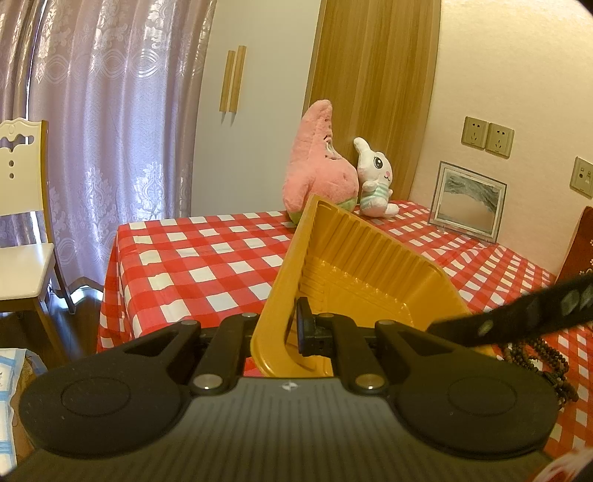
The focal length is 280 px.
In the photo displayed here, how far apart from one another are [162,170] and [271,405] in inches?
52.63

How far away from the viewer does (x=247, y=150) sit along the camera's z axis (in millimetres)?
775

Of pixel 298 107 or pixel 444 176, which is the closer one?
pixel 298 107

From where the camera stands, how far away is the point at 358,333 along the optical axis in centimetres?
8.8

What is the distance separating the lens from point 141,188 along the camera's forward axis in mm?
1176

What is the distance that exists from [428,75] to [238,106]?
63.5 cm

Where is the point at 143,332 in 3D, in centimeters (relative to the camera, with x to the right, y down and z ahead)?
(-13.9, 9.2, 22.5)

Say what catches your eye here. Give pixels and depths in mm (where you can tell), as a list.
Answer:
- white chair (21, 190)
- white bunny plush (374, 177): 613 mm
- dark red box (578, 245)
- yellow ribbed plastic tray (355, 255): 339 mm
- pink star plush (318, 163): 487 mm

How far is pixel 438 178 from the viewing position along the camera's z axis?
0.656 m

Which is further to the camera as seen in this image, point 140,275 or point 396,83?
point 396,83

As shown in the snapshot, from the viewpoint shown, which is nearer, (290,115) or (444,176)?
(290,115)

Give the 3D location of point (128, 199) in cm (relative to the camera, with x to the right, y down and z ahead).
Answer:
(-77.5, -17.2, 115.9)

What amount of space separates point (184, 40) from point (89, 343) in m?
1.469

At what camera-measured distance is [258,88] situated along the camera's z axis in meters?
0.686

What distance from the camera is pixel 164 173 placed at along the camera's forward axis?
1.208 m

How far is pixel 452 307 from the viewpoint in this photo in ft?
0.873

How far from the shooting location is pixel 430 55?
681mm

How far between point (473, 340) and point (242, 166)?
76.7cm
